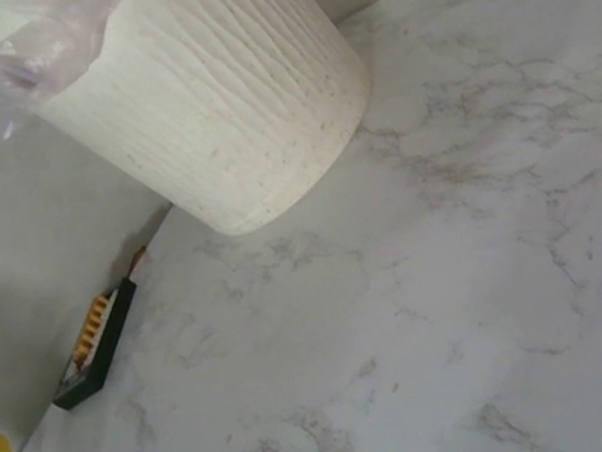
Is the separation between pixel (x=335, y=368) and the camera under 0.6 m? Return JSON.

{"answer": true}

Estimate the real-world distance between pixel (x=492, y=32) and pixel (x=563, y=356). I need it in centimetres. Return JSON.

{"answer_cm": 28.7}

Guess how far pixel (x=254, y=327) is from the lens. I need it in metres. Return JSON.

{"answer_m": 0.444}

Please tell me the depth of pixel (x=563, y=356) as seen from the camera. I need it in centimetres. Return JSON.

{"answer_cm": 25.0}

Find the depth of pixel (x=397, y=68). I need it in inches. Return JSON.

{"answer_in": 20.9}

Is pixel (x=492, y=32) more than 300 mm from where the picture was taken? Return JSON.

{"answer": true}

